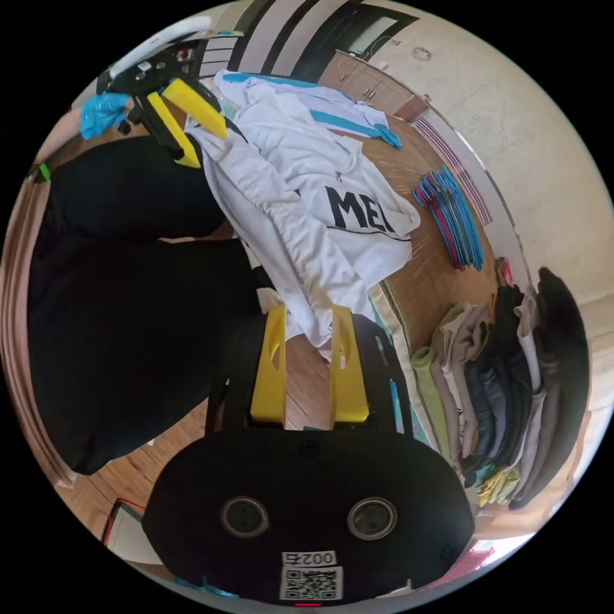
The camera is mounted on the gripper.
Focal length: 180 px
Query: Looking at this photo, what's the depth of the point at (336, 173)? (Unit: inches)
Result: 15.2 in.
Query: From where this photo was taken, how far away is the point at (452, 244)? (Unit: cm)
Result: 60.3 cm.
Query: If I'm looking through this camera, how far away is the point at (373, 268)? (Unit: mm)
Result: 345 mm.
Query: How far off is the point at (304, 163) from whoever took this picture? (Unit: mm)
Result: 336 mm.
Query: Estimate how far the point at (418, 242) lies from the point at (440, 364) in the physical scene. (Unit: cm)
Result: 39.8 cm.
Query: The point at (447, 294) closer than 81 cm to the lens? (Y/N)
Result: Y.
